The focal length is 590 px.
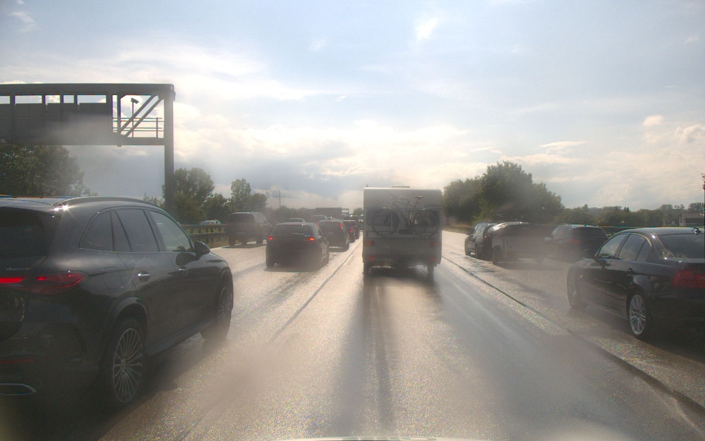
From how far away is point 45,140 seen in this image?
98.0 ft

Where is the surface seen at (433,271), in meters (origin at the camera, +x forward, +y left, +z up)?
(15.91, -2.03, -1.39)

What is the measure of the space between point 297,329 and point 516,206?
70285 mm

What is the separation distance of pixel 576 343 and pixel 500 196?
71231mm

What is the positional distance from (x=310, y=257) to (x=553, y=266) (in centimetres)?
853

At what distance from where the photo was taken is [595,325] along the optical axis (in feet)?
29.1

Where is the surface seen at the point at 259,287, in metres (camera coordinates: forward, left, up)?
(13.14, 2.19, -1.50)

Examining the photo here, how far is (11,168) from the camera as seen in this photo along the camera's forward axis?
175 ft

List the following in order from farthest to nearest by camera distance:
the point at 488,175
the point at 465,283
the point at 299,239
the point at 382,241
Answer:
the point at 488,175 > the point at 299,239 > the point at 382,241 > the point at 465,283

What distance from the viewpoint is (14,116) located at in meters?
30.2

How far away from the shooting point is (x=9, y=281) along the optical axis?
3674 mm

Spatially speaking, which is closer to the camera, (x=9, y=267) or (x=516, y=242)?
(x=9, y=267)

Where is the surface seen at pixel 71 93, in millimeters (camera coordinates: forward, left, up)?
(30216, 14622, 6013)

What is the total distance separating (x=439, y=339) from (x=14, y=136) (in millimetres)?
29650

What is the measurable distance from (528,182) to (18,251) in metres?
76.2

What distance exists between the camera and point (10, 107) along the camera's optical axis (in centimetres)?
3129

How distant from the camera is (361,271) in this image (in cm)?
1795

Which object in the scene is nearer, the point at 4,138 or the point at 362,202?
the point at 362,202

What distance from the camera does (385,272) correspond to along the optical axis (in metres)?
15.8

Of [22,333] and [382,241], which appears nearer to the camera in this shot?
[22,333]

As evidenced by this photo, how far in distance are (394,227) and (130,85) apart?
66.3ft

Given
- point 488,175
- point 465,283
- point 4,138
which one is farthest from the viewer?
point 488,175

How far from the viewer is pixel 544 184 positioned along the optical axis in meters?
77.9
